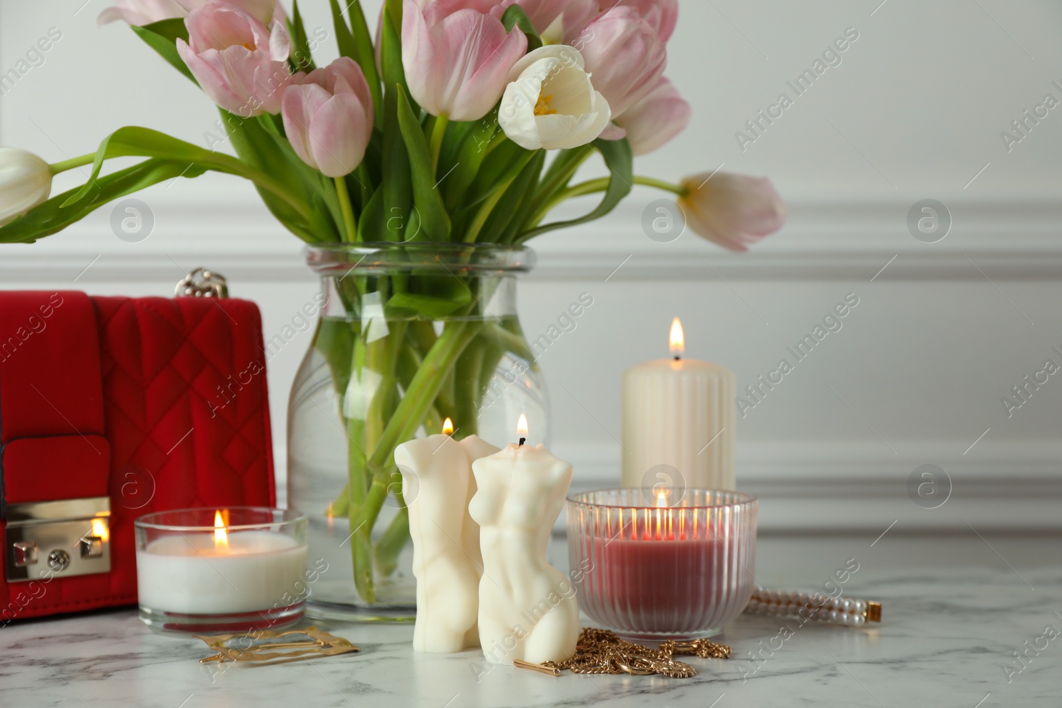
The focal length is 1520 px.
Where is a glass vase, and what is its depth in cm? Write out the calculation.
Location: (399, 395)
Endpoints: (323, 615), (454, 245)
Apparent span = sqrt((454 - 323)^2 + (615 - 245)^2) = 393 px
Actual span: about 20.1 cm
Distance = focal length * actual span / apparent span = 1520 * 20.1 / 393 = 77.7 cm
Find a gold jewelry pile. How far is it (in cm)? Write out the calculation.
Location: (631, 657)
Endpoints: (518, 663), (729, 653)
Apparent span = sqrt((729 - 518)^2 + (663 - 653)^2) = 211 px
Actual span: about 9.8 cm
Distance = focal length * actual span / apparent span = 1520 * 9.8 / 211 = 70.6 cm
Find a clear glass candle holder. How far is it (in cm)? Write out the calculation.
Location: (663, 559)
Endpoints: (569, 555), (754, 562)
Apparent span = sqrt((754 - 569)^2 + (562 - 555)^2) = 185 px
Actual span: about 8.9 cm
Distance = focal length * actual span / apparent span = 1520 * 8.9 / 185 = 73.1 cm
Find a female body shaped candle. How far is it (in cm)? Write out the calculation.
Location: (520, 557)
Endpoints: (515, 445), (528, 659)
Apparent span = sqrt((528 - 515)^2 + (659 - 445)^2) = 214 px
Actual span: about 9.9 cm
Distance = focal length * actual span / apparent span = 1520 * 9.9 / 214 = 70.3 cm
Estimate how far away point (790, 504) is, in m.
1.076
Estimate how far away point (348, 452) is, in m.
0.777
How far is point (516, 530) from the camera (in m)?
0.695
